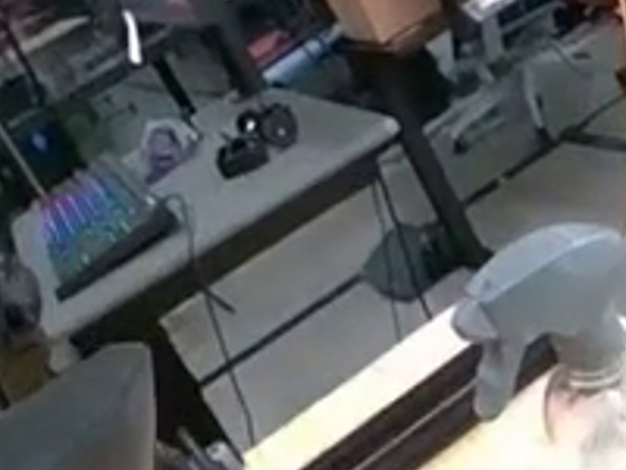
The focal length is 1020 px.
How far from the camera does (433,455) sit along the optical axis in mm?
824

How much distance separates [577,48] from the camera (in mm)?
4306

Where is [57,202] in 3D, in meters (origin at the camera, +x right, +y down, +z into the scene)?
(-0.381, -0.050, 1.510)

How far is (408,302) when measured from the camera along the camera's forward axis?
3.154 meters

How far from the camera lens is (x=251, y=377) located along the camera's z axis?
10.554 ft

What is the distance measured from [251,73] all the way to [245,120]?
0.193 meters

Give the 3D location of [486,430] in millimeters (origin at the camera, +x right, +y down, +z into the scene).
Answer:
(140, 157, 818)

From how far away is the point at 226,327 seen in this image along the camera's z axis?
365.5 centimetres

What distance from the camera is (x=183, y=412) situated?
1023 millimetres

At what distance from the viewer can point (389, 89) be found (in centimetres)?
299.7

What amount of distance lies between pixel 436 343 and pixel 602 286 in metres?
0.548

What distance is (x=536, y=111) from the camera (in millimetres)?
3962

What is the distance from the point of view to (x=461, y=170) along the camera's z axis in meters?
3.875

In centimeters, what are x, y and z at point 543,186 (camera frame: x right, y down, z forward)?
(77.5, -16.5, 341.4)
